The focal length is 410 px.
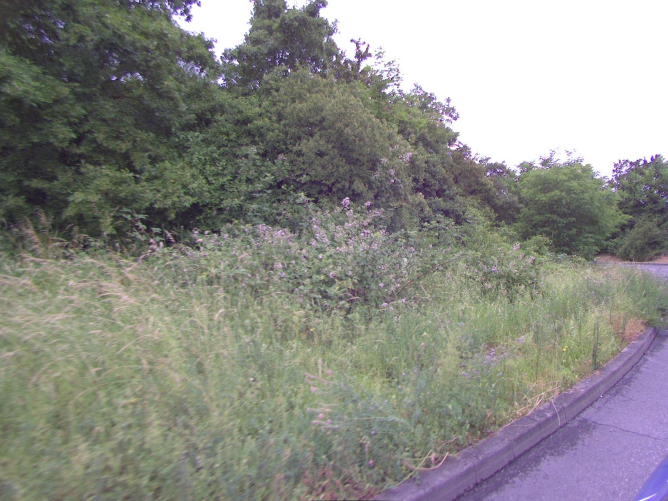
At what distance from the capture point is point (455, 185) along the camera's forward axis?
17097 millimetres

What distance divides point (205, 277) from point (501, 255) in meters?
6.97

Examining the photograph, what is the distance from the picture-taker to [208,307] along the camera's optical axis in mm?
4873

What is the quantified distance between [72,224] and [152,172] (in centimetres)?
177

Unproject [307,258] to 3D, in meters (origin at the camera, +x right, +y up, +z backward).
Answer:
(-0.39, -0.11, -6.16)

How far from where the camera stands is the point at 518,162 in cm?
2320

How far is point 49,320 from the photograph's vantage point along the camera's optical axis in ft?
14.7

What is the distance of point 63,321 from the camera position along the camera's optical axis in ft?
14.4

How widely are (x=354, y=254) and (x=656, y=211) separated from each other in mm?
45162

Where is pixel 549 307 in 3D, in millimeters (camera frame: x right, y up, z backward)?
(4253, -1079, -7996)

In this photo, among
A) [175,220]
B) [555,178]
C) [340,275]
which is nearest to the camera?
[340,275]

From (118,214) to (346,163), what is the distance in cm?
484

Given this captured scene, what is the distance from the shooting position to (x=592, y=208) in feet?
52.6

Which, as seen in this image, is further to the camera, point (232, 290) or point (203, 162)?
point (203, 162)

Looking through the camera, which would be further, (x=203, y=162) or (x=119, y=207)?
(x=203, y=162)

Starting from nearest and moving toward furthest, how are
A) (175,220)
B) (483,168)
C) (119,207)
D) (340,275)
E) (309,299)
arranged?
(309,299), (340,275), (119,207), (175,220), (483,168)

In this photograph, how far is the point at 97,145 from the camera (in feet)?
26.3

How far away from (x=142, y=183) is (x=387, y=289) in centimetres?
479

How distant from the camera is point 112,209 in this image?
723cm

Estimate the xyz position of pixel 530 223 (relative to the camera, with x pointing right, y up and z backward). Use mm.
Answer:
(8349, 1102, -17253)

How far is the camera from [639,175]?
40.5 meters

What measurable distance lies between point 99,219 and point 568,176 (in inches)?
628

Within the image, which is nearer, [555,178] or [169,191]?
[169,191]
